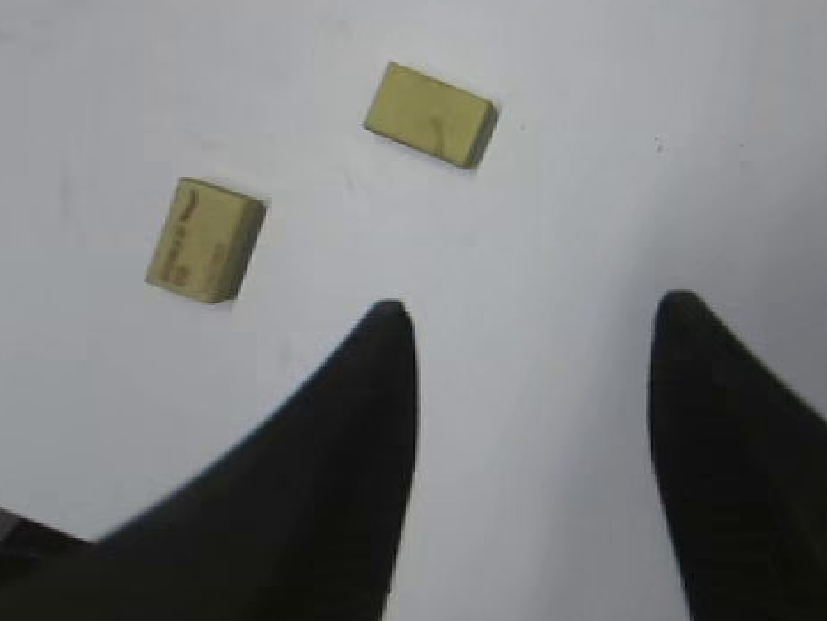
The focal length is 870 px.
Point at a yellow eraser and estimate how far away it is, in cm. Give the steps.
Pixel: (212, 226)
Edges: (188, 295), (224, 189)
Apparent size = sqrt((224 - 188)**2 + (295 - 189)**2) = 112 px
True size ~ 3.2 cm
Depth = focal length * true size / apparent size = 870 * 3.2 / 112 = 24.9 cm
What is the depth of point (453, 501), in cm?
25.4
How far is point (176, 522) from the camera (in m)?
0.07
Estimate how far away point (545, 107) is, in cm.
26.3
